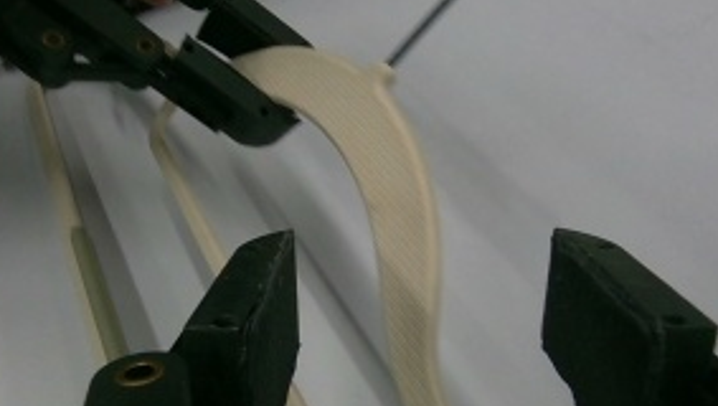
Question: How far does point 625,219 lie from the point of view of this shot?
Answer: 191mm

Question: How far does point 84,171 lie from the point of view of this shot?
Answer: 252mm

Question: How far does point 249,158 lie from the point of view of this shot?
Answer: 241mm

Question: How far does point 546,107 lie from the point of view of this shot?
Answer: 233mm

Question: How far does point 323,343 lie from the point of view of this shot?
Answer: 178mm

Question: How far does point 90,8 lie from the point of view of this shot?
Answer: 153mm

